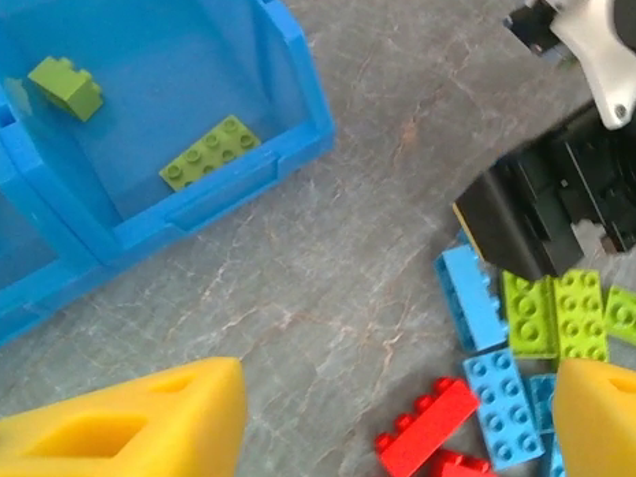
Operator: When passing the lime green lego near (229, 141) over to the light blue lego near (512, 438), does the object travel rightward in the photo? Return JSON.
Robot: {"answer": "yes"}
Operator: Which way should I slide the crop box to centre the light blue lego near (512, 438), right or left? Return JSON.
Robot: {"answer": "right"}
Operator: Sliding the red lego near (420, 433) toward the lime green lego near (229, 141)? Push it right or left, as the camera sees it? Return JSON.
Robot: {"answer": "left"}
